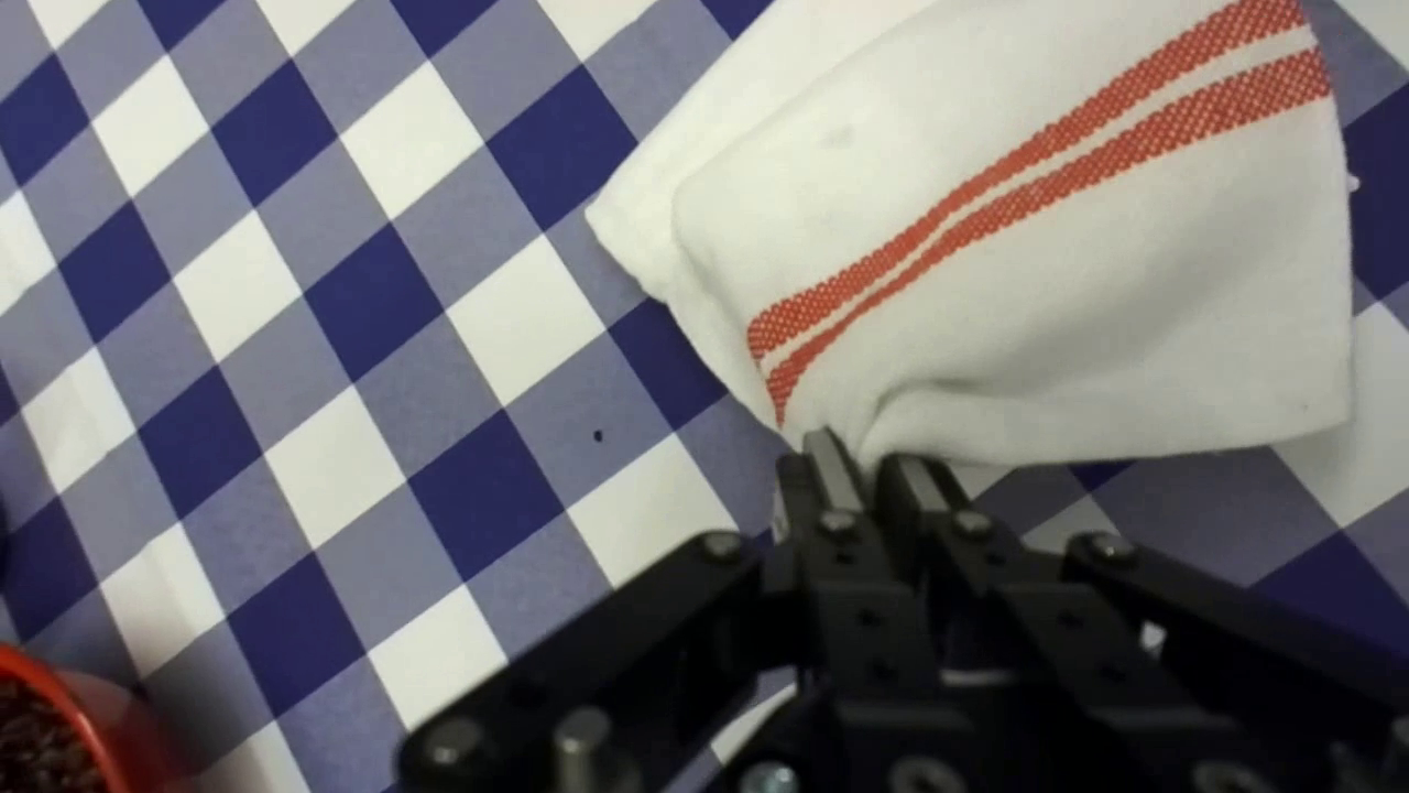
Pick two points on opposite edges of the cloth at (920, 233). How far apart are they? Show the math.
Physical size ≈ 18.6 cm
Endpoints: (602, 239), (1348, 227)
Apparent size = sqrt((1348 - 602)^2 + (239 - 227)^2) = 746 px
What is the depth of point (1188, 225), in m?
0.159
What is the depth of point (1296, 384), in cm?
16.8
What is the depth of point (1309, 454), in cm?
21.7
